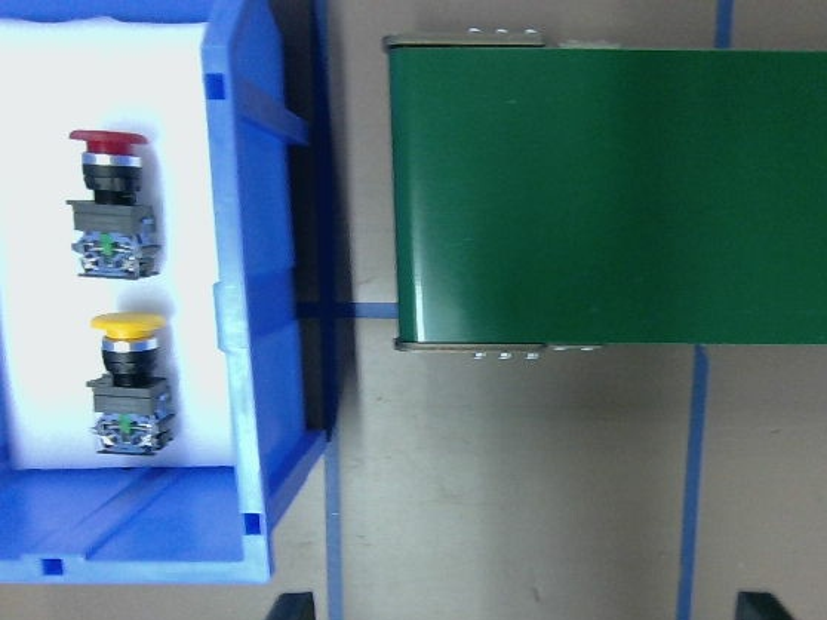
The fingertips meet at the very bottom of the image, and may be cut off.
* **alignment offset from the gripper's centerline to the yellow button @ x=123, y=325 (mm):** left by 210, then up by 51
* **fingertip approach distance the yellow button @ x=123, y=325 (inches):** 8.8
